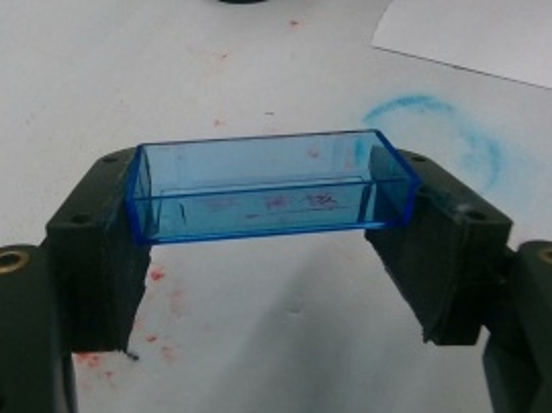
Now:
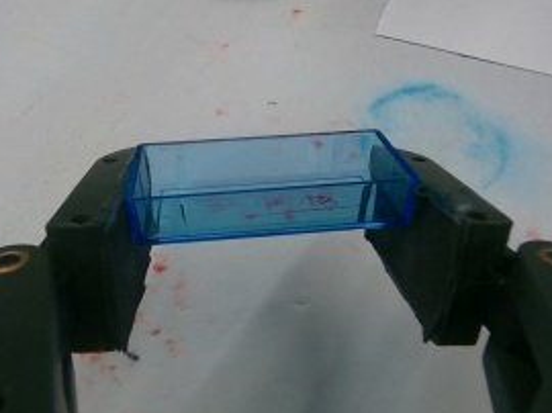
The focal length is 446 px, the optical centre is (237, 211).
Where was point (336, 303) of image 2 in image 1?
[330, 311]
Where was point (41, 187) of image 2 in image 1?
[42, 194]
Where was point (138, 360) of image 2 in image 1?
[134, 367]
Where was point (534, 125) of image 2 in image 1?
[527, 136]
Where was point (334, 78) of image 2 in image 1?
[330, 89]
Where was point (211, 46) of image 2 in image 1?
[210, 56]
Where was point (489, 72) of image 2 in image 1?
[483, 84]
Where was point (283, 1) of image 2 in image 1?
[281, 13]
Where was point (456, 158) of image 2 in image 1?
[450, 168]
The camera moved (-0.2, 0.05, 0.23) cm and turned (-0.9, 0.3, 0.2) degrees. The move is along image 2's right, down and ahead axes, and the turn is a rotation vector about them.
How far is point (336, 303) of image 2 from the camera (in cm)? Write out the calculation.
In image 1: (330, 311)
Lens distortion: small
Corrected for the turn = (330, 311) rotated by (0.9, -0.3, -0.2) degrees = (328, 303)
Parallax in x = 328 - 336 = -8 px, too small to triangulate
Depth by eye ≈ 12.8 cm
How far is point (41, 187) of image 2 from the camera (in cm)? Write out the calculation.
In image 1: (42, 194)
Lens distortion: small
Corrected for the turn = (42, 194) rotated by (0.9, -0.3, -0.2) degrees = (39, 188)
Parallax in x = 39 - 41 = -2 px, too small to triangulate
Depth by eye ≈ 17.5 cm
